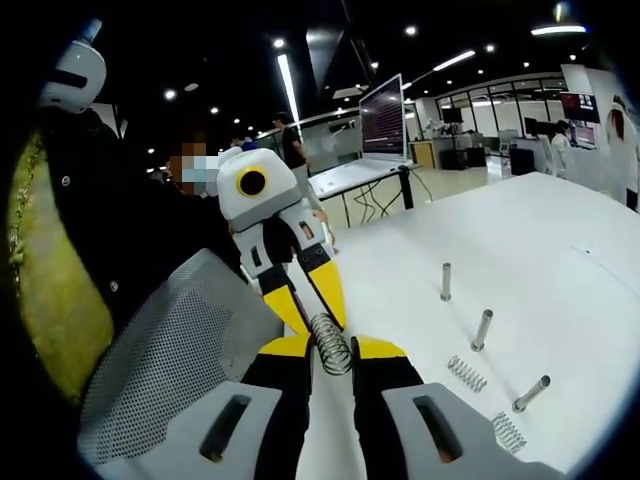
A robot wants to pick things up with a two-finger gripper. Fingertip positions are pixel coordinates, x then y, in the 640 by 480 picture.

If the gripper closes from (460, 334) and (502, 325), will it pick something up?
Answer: Yes

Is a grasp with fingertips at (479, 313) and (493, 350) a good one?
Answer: Yes

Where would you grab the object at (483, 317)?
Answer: [[478, 321], [487, 343]]

